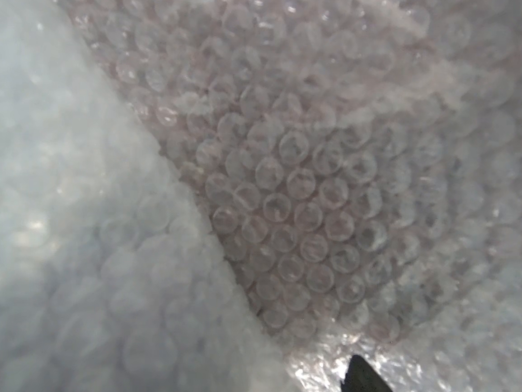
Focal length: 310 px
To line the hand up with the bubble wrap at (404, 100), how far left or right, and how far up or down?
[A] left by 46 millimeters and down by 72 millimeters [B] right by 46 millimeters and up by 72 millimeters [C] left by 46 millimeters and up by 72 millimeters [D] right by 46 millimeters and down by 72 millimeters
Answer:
[B]
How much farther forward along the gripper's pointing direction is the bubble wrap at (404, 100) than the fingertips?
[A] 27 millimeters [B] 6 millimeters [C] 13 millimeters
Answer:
[A]
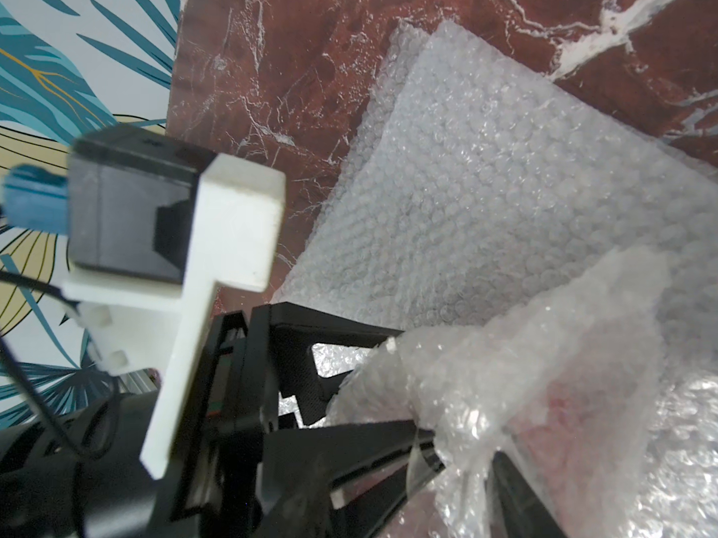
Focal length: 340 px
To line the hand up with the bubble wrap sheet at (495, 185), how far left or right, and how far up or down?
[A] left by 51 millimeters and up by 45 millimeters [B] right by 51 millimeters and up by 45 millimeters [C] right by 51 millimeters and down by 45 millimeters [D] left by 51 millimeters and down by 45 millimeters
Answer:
[B]
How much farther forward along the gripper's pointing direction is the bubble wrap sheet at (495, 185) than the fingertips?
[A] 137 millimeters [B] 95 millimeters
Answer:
[A]
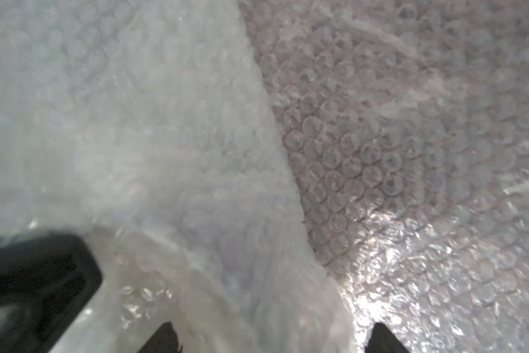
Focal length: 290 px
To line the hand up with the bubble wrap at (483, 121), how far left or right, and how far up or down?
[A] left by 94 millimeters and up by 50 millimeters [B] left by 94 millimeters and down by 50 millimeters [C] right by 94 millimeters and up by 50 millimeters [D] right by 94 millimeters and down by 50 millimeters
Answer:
[C]
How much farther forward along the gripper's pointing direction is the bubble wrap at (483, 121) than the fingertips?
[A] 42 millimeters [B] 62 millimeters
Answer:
[B]
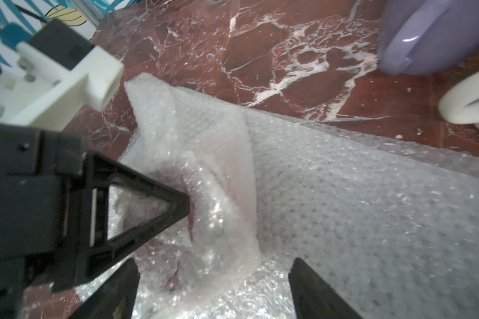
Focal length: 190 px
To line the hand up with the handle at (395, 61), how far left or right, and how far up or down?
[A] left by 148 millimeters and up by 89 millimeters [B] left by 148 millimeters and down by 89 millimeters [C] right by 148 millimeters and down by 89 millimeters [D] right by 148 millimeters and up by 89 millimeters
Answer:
[D]
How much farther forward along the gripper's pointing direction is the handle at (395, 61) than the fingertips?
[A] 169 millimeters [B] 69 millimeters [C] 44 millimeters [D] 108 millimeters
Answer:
[D]
